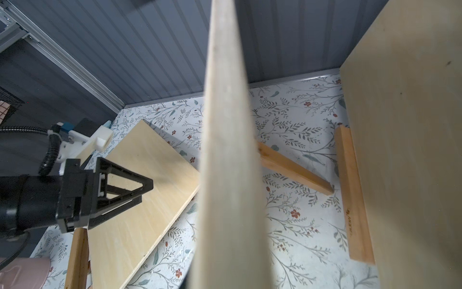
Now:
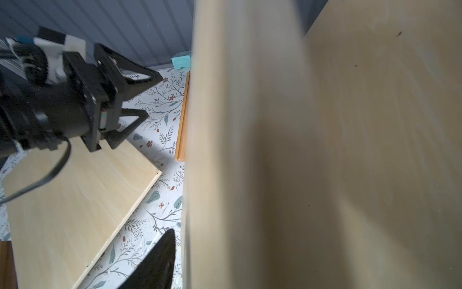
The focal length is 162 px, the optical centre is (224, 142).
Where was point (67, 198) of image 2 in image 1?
hidden
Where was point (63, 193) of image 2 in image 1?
hidden
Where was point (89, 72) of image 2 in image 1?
moved
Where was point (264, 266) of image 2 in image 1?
moved
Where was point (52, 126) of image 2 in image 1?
moved
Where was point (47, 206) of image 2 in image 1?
hidden
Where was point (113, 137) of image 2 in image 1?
moved
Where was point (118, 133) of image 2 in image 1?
moved
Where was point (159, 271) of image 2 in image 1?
on the gripper
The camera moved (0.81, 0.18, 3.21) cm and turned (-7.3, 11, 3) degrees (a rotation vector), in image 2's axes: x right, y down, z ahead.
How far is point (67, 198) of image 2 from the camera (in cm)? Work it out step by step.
Same point in image 1: hidden, so can't triangulate
Depth by eye ≈ 33.6 cm
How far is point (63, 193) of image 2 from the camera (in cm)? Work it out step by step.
Same point in image 1: hidden, so can't triangulate
Depth by eye ≈ 34.5 cm
